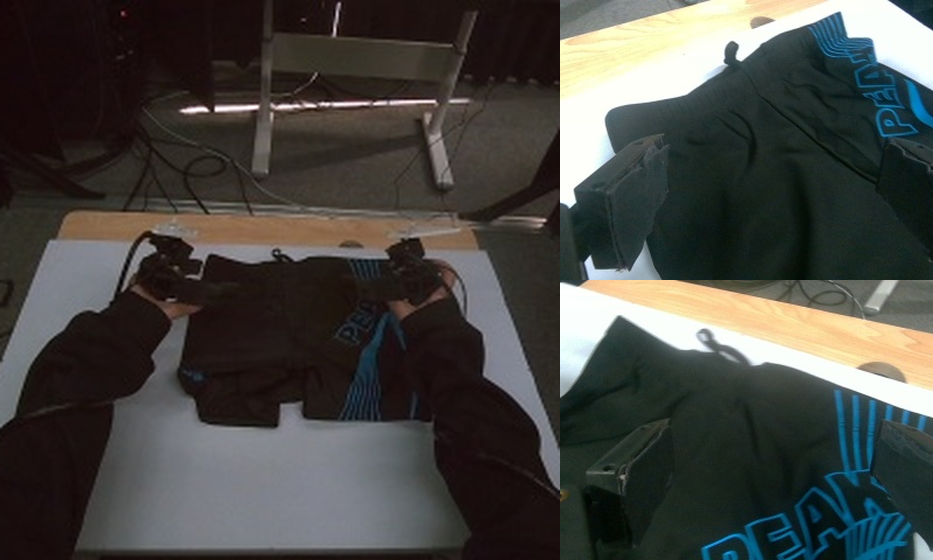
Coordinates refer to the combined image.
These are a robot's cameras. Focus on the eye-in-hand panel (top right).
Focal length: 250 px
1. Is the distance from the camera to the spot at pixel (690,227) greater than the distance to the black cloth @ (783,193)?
No.
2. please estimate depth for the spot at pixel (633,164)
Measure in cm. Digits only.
7.2
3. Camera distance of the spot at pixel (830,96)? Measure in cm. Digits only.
26.7
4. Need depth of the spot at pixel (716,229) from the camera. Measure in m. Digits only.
0.174
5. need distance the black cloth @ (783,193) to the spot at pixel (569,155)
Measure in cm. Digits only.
16.1
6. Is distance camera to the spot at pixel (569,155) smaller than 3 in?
No.
